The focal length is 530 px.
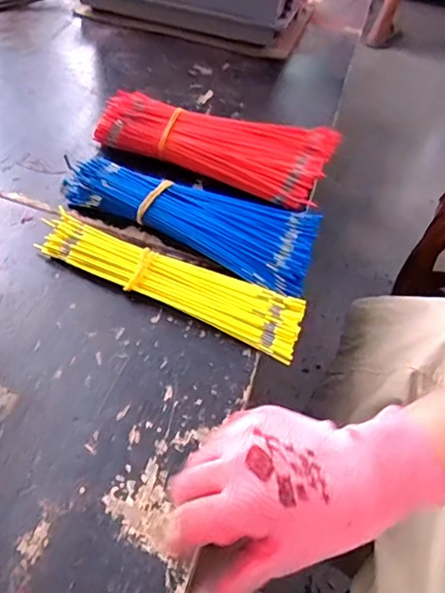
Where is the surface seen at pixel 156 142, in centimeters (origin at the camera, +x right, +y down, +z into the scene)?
(-7.2, -16.5, 55.7)

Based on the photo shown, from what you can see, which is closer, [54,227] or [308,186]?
[54,227]

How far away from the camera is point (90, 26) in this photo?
0.800 meters

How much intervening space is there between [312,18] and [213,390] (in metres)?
0.741

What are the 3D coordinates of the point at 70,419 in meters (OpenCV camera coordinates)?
(-0.110, 0.088, 0.373)

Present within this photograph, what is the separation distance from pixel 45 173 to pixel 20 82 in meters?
0.202

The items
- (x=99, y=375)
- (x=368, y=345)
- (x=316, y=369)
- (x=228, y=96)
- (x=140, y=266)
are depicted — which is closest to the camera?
(x=99, y=375)

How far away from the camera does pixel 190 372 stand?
0.410 metres

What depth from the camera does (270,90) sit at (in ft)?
2.394

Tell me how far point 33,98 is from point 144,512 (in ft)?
1.719

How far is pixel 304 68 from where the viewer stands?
2.585 feet

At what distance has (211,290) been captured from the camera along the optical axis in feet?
1.483

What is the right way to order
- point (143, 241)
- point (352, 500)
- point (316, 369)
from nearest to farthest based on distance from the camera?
point (352, 500) < point (143, 241) < point (316, 369)

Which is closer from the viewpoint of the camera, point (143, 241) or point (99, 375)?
point (99, 375)

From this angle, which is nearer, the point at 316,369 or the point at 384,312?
the point at 384,312

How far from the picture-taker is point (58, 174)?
1.779ft

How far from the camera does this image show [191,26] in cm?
78.6

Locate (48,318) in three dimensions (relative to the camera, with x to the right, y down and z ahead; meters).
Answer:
(-0.145, 0.018, 0.429)

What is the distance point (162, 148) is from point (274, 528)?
407 millimetres

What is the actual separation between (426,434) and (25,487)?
245 millimetres

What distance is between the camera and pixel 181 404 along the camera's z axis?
391 mm

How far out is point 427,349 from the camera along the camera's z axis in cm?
49.9

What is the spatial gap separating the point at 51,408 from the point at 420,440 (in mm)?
242
